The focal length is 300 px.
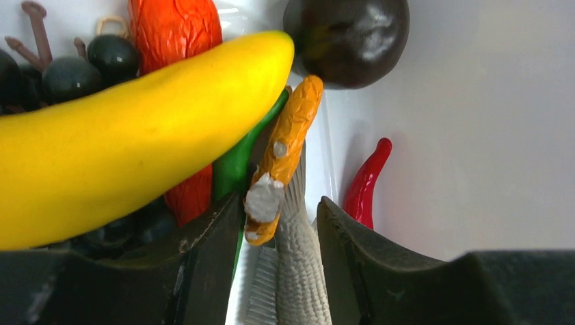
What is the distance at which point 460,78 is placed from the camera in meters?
0.152

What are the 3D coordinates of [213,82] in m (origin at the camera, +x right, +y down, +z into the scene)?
(-0.024, -0.026, 0.095)

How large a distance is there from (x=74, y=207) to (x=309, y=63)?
118 mm

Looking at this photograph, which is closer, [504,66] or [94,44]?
[94,44]

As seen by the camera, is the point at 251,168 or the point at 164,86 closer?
the point at 164,86

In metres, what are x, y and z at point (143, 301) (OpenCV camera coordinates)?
(-0.026, 0.025, 0.052)

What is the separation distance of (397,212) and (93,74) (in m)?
0.193

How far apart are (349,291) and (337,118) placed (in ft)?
0.455

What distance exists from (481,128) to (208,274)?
0.146m

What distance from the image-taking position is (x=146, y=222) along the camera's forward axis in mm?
123

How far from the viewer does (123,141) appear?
78 millimetres

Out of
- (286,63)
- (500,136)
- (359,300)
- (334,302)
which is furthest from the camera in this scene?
(500,136)

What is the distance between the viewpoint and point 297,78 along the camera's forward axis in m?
0.176

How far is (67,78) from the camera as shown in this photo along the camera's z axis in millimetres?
96

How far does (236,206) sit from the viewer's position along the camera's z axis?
0.142 meters

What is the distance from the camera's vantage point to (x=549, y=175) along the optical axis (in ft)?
0.441

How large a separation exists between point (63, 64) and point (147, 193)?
2.15 inches

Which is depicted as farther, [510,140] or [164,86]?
[510,140]

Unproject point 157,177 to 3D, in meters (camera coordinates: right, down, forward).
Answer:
(-0.039, 0.004, 0.087)

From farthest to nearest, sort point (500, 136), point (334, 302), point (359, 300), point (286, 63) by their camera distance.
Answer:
point (500, 136) > point (286, 63) > point (334, 302) > point (359, 300)

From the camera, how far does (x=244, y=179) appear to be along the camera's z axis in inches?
5.80

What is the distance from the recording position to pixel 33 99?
0.349 ft

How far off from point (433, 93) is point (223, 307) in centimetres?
15.1
